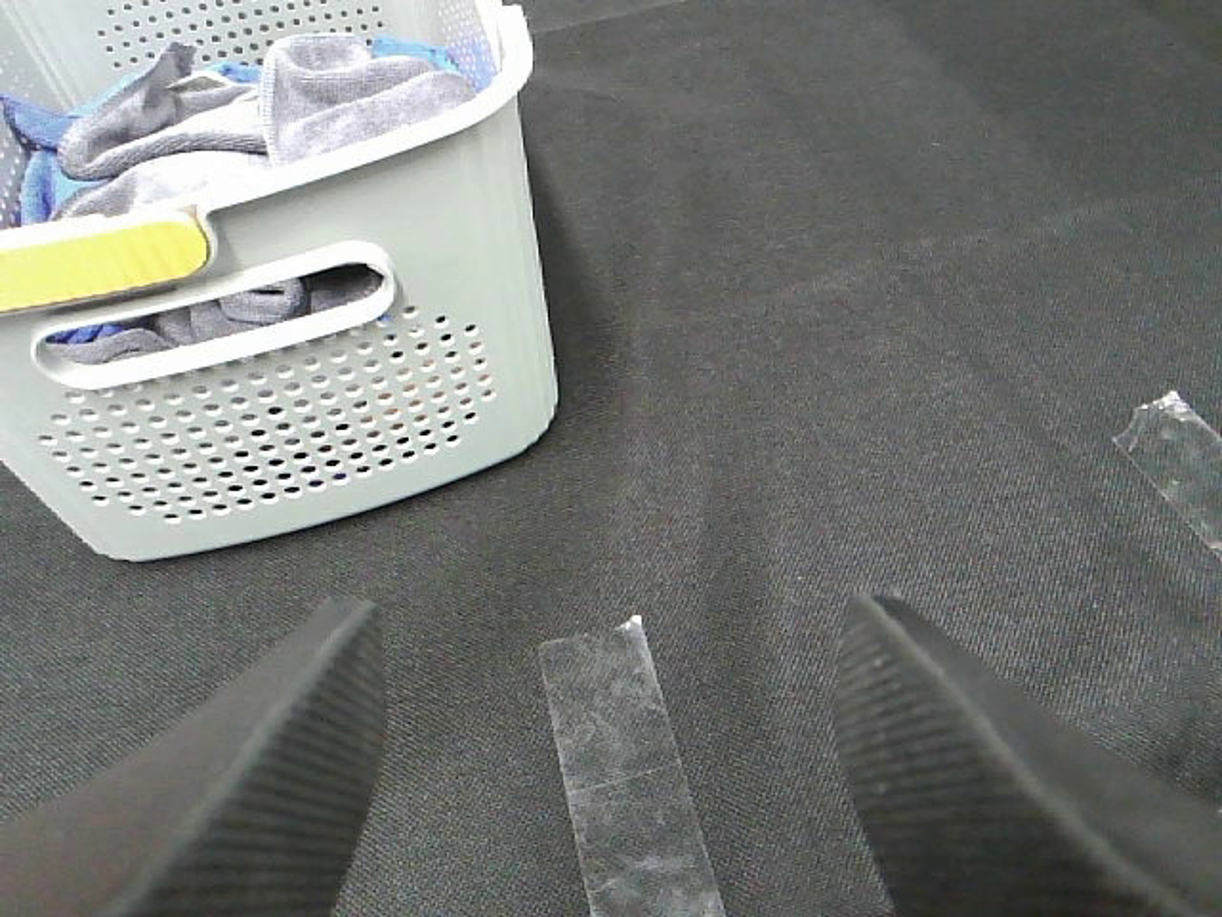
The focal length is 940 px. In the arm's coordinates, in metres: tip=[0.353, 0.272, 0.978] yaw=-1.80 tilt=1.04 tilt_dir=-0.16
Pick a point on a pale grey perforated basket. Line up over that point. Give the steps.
Pale grey perforated basket: pixel (325, 419)
Where the gripper would land: below the picture
Error right in the picture ≈ -0.129 m
Error up in the picture ≈ 0.188 m
Picture right, in the arm's axes = (cos(yaw), sin(yaw)) = (cos(-1.80), sin(-1.80)) = (-0.227, -0.974)
Picture up, in the arm's axes = (-sin(yaw), cos(yaw)) = (0.974, -0.227)
Move = error right * picture right + error up * picture up = -0.129 * (-0.227, -0.974) + 0.188 * (0.974, -0.227) = (0.212, 0.083) m
Target = tip + move = (0.353, 0.272) + (0.212, 0.083) = (0.565, 0.355) m
Distance to move = sqrt(0.212^2 + 0.083^2) = 0.228 m
Lined up before the move (within 0.02 m)? 0.228 >= 0.02, so no
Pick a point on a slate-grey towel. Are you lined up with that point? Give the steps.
Slate-grey towel: pixel (230, 113)
Where the gripper would land: below the picture
Error right in the picture ≈ -0.198 m
Error up in the picture ≈ 0.356 m
Picture right, in the arm's axes = (cos(yaw), sin(yaw)) = (cos(-1.80), sin(-1.80)) = (-0.227, -0.974)
Picture up, in the arm's axes = (-sin(yaw), cos(yaw)) = (0.974, -0.227)
Move = error right * picture right + error up * picture up = -0.198 * (-0.227, -0.974) + 0.356 * (0.974, -0.227) = (0.392, 0.112) m
Target = tip + move = (0.353, 0.272) + (0.392, 0.112) = (0.745, 0.384) m
Distance to move = sqrt(0.392^2 + 0.112^2) = 0.408 m
Lined up (within 0.02 m)? 0.408 >= 0.02, so no
